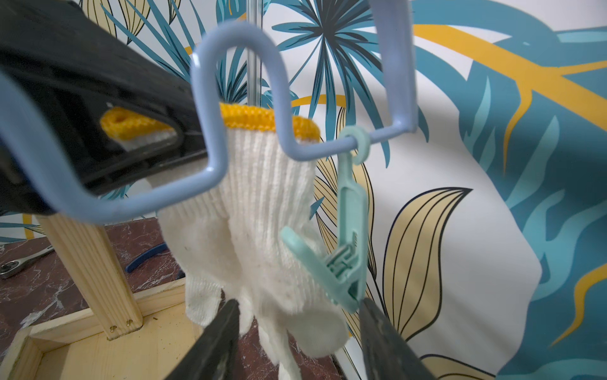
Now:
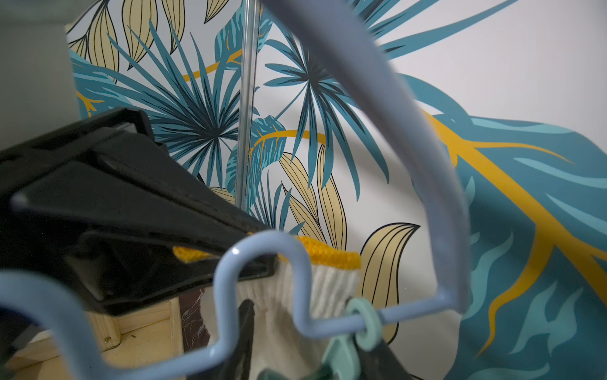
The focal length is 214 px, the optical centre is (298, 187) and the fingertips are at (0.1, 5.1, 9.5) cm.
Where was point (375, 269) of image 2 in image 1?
[412, 240]
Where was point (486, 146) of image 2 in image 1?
[581, 70]
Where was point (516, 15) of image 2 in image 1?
out of view
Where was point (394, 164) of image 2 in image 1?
[435, 115]
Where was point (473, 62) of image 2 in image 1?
out of view
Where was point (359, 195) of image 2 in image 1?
[389, 160]
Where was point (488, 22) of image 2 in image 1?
out of view
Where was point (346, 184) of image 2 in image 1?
[373, 149]
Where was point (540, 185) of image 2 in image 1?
out of view
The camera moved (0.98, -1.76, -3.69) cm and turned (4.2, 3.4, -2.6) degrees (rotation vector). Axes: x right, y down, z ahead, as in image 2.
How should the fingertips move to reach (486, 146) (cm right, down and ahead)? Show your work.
In image 1: (581, 70)
Lens distortion: small
Without the rotation = (581, 70) rotated by (-4.2, -3.4, 2.6) degrees = (545, 108)
Disparity in x = 545 − 486 = 59 px
Pixels from centre = 545 − 298 = 247 px
Depth = (focal length × move right − pixels from centre × move ahead) / disparity = (214 × 0.98 − 247 × (-3.69)) / 59 = (209.72 − (-911.43)) / 59 = 1121.15 / 59 = 19.0 cm
Right of the camera ≈ 16.8 cm
Down from the camera ≈ -3.4 cm
From the fingertips = (right, down, depth) − fingertips = (16.8, -3.4, 19.0) − (0.1, 5.1, 9.5) = (16.7, -8.5, 9.5) cm
Between the fingers? no
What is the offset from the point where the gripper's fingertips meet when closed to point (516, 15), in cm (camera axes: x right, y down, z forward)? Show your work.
In image 1: out of view, so can't triangulate
Estimated depth ≈ 17.1 cm
Right of the camera ≈ 17.6 cm
Down from the camera ≈ -12.8 cm
From the fingertips = (right, down, depth) − fingertips = (17.6, -12.8, 17.1) − (0.1, 5.1, 9.5) = (17.5, -17.9, 7.6) cm
Between the fingers? no
